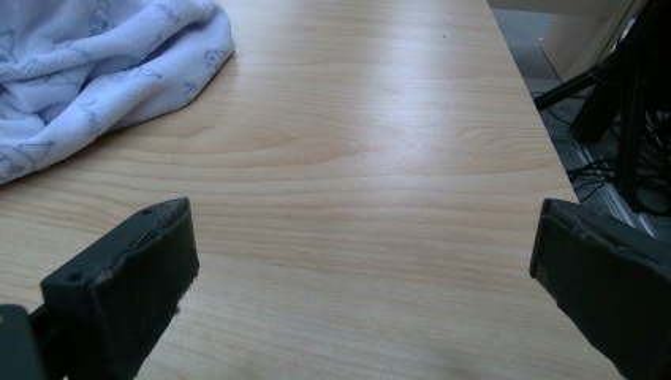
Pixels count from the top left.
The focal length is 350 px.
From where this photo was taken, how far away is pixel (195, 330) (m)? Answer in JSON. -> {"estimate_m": 0.119}
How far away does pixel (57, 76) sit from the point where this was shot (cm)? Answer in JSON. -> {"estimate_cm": 18.5}
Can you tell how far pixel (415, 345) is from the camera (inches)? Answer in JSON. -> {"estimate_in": 4.6}
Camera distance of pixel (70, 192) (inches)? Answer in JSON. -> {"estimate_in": 6.4}
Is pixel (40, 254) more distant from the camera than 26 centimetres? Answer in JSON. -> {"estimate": false}
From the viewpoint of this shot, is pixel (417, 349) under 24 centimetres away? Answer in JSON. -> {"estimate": true}
